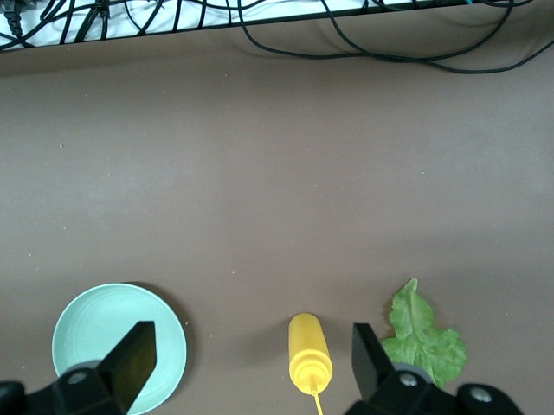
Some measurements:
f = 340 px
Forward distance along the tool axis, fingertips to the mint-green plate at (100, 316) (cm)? 32.8 cm
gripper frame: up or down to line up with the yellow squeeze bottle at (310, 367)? down
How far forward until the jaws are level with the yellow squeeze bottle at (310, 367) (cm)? 17.4 cm
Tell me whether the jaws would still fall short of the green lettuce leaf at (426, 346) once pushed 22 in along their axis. no
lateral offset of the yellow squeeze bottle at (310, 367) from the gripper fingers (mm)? 45 mm right
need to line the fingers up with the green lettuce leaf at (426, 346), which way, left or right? right
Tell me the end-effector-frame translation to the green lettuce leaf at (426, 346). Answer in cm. 22.8 cm right; 17.7 cm down; 30.1 cm forward
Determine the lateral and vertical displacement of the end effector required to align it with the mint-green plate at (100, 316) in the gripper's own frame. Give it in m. 0.256 m left; 0.141 m down
